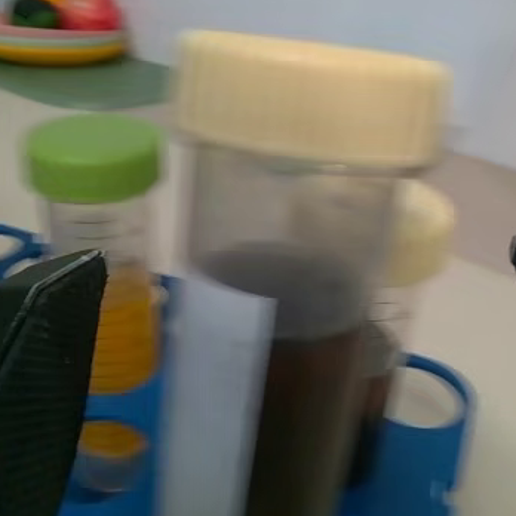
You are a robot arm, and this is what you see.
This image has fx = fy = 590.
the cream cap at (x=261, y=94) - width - 1.5 cm
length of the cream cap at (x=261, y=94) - 3.7 cm
